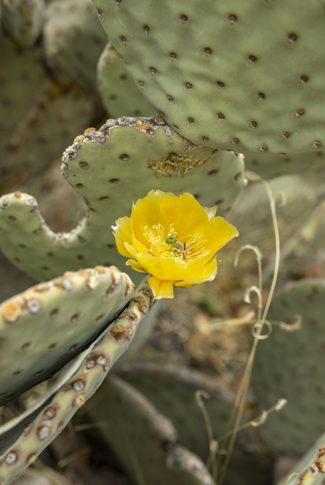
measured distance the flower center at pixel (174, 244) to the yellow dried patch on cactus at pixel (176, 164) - 2.4 inches
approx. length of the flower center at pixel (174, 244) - 1.6 inches
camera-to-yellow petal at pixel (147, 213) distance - 16.8 inches
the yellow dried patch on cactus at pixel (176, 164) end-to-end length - 1.6 inches
